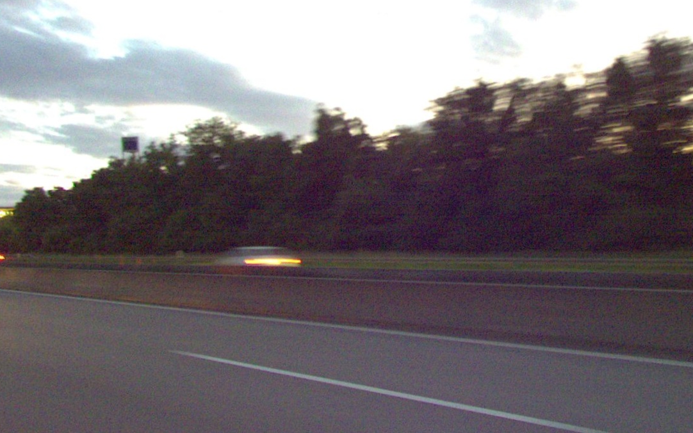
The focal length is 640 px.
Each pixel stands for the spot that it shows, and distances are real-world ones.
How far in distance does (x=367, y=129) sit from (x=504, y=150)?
14.6 metres

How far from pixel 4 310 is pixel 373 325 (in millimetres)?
11204

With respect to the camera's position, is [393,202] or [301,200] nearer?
[393,202]

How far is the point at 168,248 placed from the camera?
237 ft

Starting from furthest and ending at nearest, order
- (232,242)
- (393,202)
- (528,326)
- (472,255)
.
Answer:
(232,242) > (393,202) > (472,255) > (528,326)

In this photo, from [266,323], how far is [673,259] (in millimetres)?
24090

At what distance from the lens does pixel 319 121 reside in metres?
57.2

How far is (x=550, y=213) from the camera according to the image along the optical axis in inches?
1484

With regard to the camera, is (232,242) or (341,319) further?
(232,242)

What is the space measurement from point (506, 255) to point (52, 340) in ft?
101

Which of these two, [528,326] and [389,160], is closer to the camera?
[528,326]

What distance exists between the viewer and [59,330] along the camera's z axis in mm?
12873

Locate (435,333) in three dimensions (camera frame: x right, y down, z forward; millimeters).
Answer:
(1543, 1975, 10944)

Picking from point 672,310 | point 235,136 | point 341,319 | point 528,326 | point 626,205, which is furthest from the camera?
point 235,136

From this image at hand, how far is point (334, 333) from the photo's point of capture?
11.3m

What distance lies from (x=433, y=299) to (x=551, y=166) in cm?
3009

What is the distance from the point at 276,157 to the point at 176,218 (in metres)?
16.1

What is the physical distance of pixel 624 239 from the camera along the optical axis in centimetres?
3314

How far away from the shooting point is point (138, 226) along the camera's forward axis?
79.4m

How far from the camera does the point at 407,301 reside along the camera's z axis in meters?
11.9

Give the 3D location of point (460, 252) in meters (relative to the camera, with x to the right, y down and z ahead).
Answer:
(7.68, 2.32, 42.42)

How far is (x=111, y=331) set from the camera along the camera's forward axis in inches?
500

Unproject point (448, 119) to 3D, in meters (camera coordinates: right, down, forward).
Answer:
(7.58, -7.03, 47.34)
